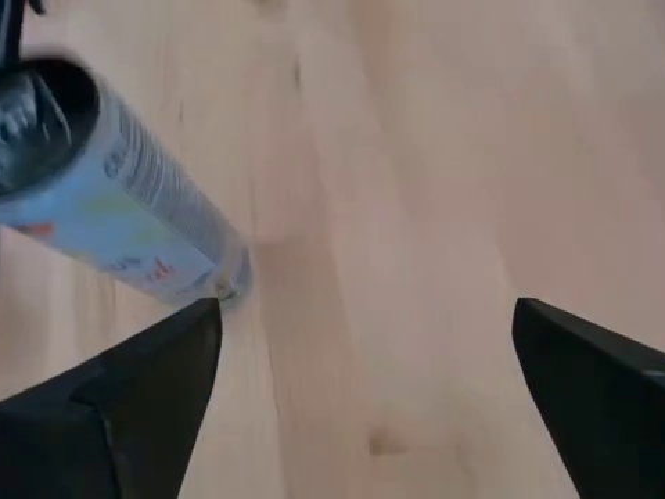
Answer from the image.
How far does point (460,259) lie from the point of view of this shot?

26.1 cm

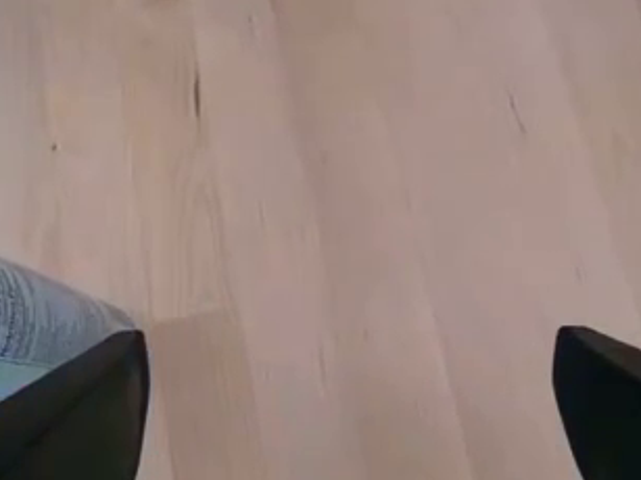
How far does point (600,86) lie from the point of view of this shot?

35.7 cm

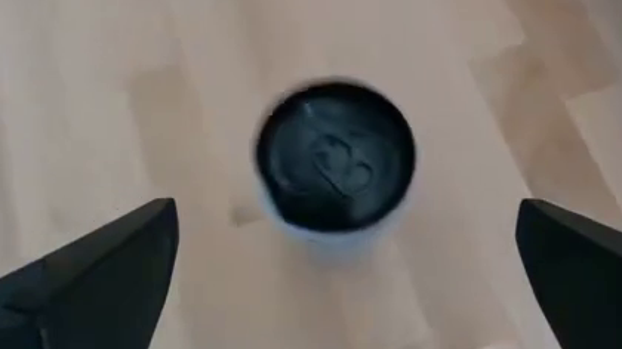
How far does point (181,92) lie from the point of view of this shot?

33.9 cm

